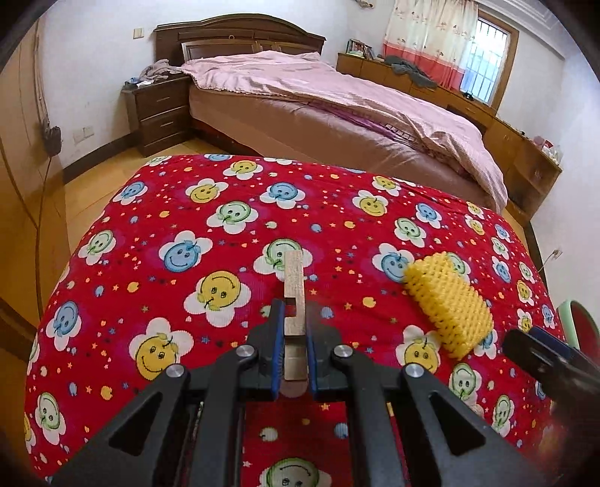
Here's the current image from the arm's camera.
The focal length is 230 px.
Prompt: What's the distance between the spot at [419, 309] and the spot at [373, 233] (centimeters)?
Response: 7.7 centimeters.

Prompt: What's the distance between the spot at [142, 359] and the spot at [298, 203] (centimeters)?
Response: 17.3 centimeters.

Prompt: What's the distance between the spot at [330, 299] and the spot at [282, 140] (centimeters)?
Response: 98.1 centimeters.

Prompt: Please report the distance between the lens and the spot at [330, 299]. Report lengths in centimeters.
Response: 14.4 centimeters.

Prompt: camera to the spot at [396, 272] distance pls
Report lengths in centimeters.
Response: 16.5 centimeters.

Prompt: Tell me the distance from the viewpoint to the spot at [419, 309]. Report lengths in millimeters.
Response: 144 millimeters.

